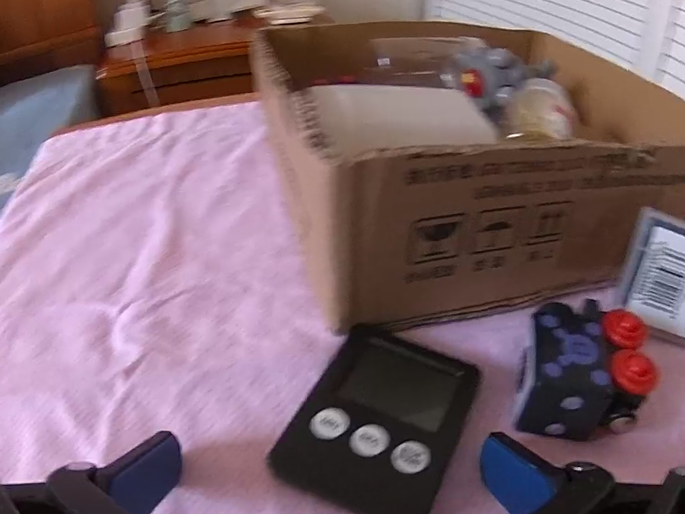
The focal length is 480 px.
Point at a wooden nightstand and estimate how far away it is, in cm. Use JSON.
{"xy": [183, 56], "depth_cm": 73.2}
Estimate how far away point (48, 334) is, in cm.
18.9
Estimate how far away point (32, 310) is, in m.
0.199
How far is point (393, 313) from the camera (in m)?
0.184
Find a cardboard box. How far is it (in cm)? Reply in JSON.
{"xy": [500, 225], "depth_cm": 16.5}
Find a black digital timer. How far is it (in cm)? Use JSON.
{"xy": [377, 419], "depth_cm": 15.5}
